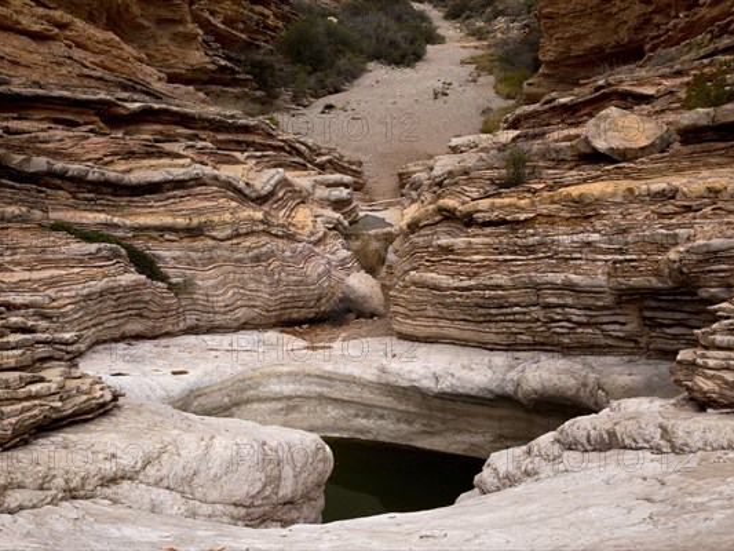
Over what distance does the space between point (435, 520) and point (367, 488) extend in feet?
16.4

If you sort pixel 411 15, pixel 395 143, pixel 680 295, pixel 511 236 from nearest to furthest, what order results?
pixel 680 295 → pixel 511 236 → pixel 395 143 → pixel 411 15

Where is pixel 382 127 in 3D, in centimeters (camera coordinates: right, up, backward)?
(52, 510, -2798)

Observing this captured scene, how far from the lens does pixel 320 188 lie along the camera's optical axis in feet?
61.2

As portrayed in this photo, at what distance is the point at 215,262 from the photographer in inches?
507

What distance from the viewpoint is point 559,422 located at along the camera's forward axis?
1022cm

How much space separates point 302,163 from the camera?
19233 mm

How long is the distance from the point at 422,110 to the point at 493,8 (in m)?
18.3

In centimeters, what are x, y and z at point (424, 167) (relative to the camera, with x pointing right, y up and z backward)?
(155, 289, -2177)

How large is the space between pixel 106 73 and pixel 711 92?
36.8 feet

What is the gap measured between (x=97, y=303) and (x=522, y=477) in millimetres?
6243

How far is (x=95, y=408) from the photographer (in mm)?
7646

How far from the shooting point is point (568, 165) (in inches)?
465

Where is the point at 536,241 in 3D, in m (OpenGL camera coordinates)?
(2.18, 0.44, -10.49)

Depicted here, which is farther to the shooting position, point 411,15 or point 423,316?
point 411,15

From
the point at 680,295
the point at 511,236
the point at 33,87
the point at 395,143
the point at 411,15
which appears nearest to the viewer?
the point at 680,295

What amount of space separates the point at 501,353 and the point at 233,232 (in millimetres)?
4985

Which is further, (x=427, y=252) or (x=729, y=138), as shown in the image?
(x=427, y=252)

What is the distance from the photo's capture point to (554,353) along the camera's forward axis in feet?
34.1

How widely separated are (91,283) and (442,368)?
4820 mm

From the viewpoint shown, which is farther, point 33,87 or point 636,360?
point 33,87

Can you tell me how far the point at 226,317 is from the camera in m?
12.7

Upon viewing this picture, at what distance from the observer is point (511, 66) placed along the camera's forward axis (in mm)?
32411
